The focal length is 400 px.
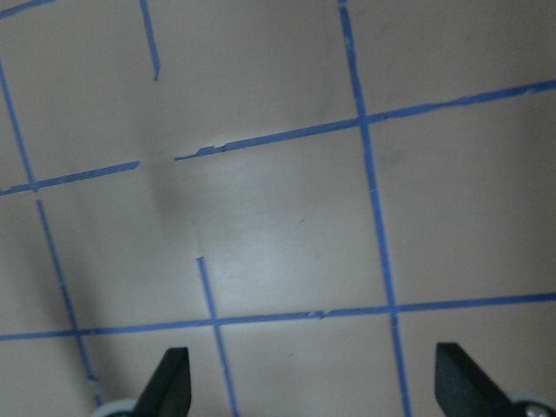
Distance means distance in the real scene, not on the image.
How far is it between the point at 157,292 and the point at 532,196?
49.9 cm

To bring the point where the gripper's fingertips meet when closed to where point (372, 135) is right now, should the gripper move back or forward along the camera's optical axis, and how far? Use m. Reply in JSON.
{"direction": "forward", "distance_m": 0.318}

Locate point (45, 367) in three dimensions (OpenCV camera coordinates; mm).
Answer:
(-389, 263, 667)

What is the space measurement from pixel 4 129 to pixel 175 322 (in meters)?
0.382

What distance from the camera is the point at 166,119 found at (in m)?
0.533

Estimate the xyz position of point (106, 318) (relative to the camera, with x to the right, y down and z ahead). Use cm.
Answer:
(-26.6, 16.8, 61.9)

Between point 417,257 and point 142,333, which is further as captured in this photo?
point 142,333

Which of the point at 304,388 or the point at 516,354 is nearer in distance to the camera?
the point at 516,354

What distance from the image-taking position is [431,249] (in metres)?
0.487

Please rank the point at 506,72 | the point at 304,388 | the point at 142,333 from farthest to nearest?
the point at 142,333 > the point at 304,388 > the point at 506,72

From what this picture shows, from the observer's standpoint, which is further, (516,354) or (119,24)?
(119,24)

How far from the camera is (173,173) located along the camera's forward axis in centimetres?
54.6

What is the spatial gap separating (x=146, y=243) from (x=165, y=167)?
116 millimetres

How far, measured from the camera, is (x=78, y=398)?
0.665 metres

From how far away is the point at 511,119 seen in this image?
0.441m

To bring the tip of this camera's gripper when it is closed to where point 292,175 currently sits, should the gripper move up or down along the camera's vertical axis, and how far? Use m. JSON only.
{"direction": "up", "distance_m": 0.100}

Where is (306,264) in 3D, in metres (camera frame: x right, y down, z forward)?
(0.034, 0.073, 0.528)

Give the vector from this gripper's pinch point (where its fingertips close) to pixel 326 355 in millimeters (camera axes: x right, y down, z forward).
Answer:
(51, 141, 386)

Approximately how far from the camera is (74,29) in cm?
53.8

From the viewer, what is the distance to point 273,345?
0.562 m

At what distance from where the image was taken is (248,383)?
0.584 m

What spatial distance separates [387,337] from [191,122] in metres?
0.377

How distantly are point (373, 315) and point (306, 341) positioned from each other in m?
0.099

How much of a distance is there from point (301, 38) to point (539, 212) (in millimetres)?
336

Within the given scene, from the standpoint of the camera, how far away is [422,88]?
455 millimetres

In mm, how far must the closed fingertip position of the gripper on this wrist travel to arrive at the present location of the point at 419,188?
361

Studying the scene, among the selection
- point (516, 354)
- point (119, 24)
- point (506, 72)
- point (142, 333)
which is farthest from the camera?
point (142, 333)
